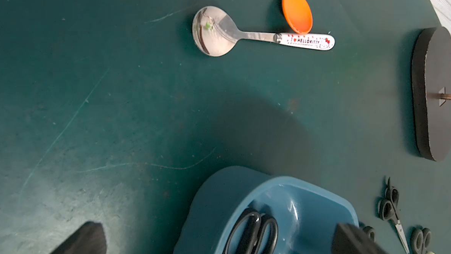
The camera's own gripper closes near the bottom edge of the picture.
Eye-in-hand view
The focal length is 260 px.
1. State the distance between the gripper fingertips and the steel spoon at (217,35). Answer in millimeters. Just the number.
139
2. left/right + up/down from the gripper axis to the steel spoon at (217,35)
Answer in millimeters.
left by 2; up by 37
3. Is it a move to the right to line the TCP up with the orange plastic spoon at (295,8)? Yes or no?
Yes
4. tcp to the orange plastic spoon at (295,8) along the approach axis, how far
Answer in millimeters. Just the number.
196
